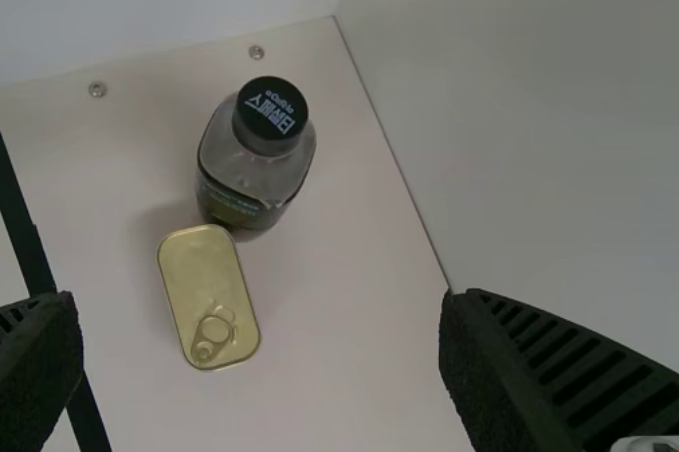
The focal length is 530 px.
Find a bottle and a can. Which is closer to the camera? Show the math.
Bottle: at (258, 145), depth ≈ 27.9 cm
Can: at (197, 258), depth ≈ 36.8 cm
Depths: 27.9 < 36.8
Closer to the camera: bottle
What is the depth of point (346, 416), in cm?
41.7
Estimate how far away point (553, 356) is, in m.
0.086
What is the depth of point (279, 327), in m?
0.420
